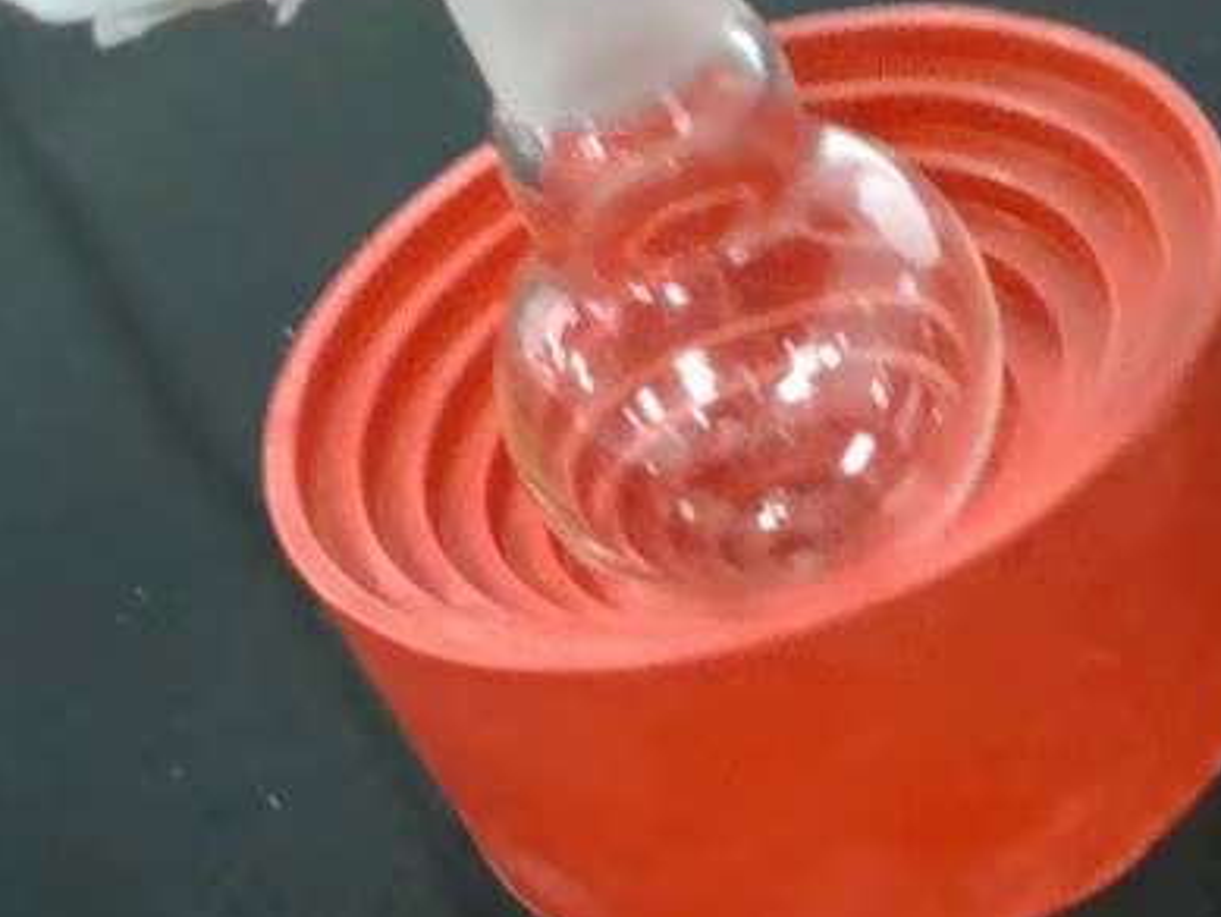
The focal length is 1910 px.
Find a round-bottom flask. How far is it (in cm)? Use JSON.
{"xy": [748, 340], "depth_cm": 17.7}
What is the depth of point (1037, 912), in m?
0.184
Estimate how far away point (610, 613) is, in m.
0.188
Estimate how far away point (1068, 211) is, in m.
0.186
